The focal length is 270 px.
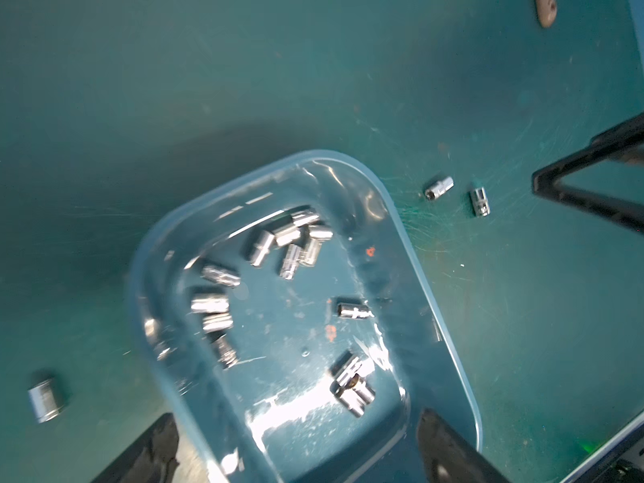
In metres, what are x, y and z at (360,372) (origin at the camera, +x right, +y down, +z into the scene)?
(0.032, 0.103, 0.226)

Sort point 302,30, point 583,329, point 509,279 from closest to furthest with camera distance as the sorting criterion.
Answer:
point 302,30, point 509,279, point 583,329

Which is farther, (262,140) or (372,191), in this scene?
(262,140)

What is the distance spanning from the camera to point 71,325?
16.0 centimetres

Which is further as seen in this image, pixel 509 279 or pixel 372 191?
pixel 509 279

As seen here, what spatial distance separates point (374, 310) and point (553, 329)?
0.236m

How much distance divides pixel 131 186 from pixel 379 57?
229 mm

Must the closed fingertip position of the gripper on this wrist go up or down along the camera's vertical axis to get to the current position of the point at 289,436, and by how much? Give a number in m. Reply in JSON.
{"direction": "down", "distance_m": 0.090}

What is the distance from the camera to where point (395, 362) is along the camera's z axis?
237 mm

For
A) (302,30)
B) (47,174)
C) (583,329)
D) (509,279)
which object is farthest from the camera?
(583,329)

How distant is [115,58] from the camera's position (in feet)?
0.577

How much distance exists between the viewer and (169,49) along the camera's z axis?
189 millimetres

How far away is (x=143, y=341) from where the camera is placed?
123 mm

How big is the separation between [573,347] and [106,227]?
0.480m

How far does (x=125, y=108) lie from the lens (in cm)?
17.7

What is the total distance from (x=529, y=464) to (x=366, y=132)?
0.371m

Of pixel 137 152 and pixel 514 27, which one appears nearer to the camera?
pixel 137 152

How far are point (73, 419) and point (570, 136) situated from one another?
0.530 m

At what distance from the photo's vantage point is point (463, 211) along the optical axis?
281 millimetres

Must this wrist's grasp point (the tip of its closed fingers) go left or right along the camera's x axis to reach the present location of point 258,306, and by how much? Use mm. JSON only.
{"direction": "left", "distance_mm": 41}

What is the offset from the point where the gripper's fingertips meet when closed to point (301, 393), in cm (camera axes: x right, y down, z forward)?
(-0.9, 6.0, 11.7)

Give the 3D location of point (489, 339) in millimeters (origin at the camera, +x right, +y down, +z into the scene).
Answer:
(170, 94, 289)

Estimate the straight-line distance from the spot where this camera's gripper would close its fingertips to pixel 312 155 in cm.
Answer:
12.0

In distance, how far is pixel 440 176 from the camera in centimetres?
27.1

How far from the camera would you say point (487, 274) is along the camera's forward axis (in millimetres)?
290

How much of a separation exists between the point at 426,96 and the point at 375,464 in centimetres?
31.1

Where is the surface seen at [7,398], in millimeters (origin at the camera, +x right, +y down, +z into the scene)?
(-193, 90, 146)
